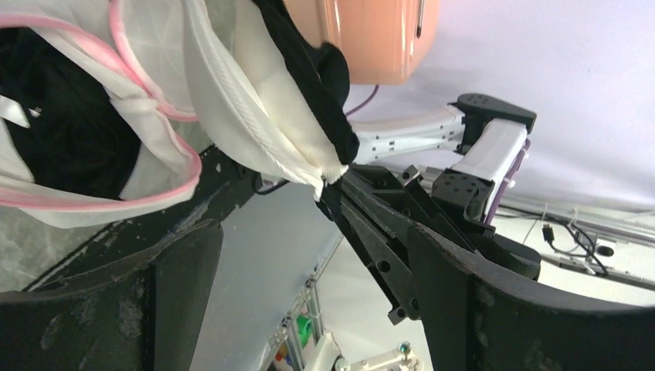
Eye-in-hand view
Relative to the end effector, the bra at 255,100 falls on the left.
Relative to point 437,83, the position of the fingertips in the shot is lower.
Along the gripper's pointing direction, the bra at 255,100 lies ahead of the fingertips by 51mm.
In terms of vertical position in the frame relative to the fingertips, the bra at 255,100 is further up.
